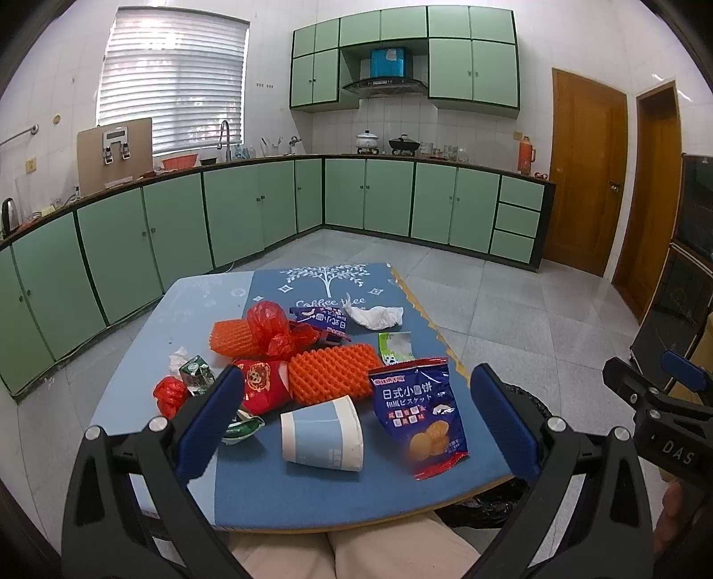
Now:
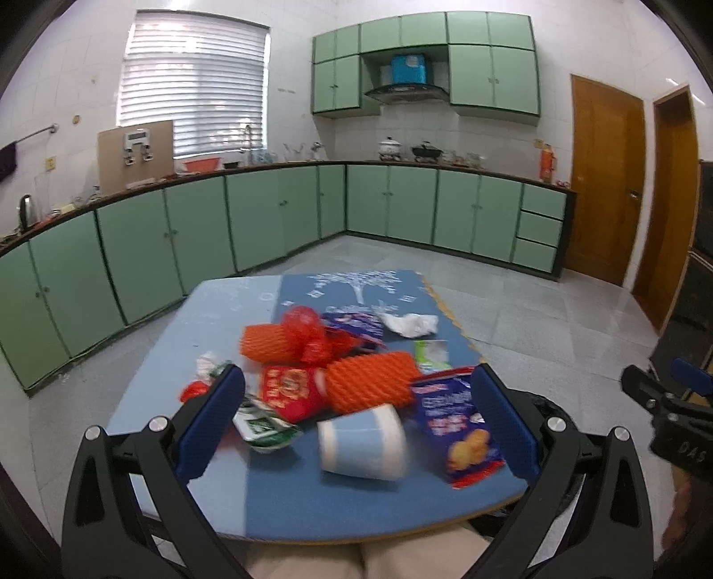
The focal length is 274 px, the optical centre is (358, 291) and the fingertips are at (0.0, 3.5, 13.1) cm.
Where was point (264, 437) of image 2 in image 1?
[230, 429]
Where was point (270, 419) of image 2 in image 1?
[236, 412]
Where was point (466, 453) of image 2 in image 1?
[426, 444]
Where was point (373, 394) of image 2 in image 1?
[333, 386]
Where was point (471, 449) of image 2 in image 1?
[431, 440]
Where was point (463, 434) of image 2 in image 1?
[423, 425]
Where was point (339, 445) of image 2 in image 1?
[298, 436]
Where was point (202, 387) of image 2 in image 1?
[175, 382]
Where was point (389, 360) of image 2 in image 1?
[350, 352]
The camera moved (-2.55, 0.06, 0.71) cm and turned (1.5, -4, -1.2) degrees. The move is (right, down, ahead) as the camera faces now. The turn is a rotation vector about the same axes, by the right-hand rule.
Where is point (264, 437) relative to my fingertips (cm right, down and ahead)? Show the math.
Match in image 1: (230, 429)
Lens distortion: too large to triangulate
Estimated depth ≈ 23.0 cm
Right of the camera ≈ -9.2 cm
Down from the camera ≈ 14.4 cm
Offset = (right, down, depth) - fingertips = (-9.2, 14.4, 23.0) - (0.0, 3.5, 13.1) = (-9.2, 10.9, 9.9) cm
Would the fingertips close on that exact spot? no
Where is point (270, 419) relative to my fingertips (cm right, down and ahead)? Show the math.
Match in image 1: (236, 412)
Lens distortion: too large to triangulate
Estimated depth ≈ 25.0 cm
Right of the camera ≈ -9.1 cm
Down from the camera ≈ 13.2 cm
Offset = (right, down, depth) - fingertips = (-9.1, 13.2, 25.0) - (0.0, 3.5, 13.1) = (-9.1, 9.7, 11.9) cm
Would the fingertips close on that exact spot? no
